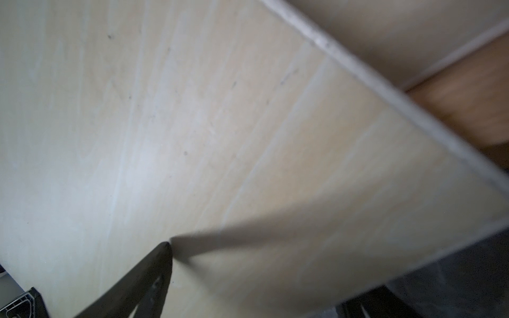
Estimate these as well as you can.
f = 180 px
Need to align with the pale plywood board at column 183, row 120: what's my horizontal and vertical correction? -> Left: 1.1 inches, up: 2.6 inches.
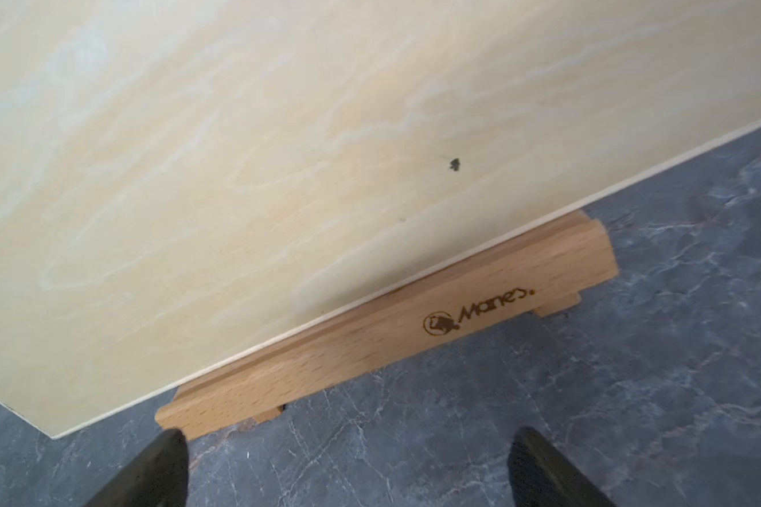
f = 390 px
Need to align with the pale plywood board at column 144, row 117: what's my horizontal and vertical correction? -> Left: 2.8 inches, up: 2.5 inches.
